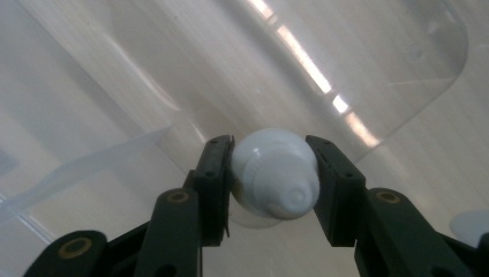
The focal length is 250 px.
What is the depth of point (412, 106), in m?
0.151
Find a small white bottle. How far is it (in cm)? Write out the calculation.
Position in the image: (273, 163)
Endpoints: (234, 173), (316, 173)
Size in pixels = 316 − 234 = 82 px
Physical size ≈ 2.6 cm
Distance = focal length × physical size / size in pixels = 250 × 2.6 / 82 = 7.9 cm
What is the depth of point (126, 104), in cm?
15.3
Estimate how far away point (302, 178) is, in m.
0.069
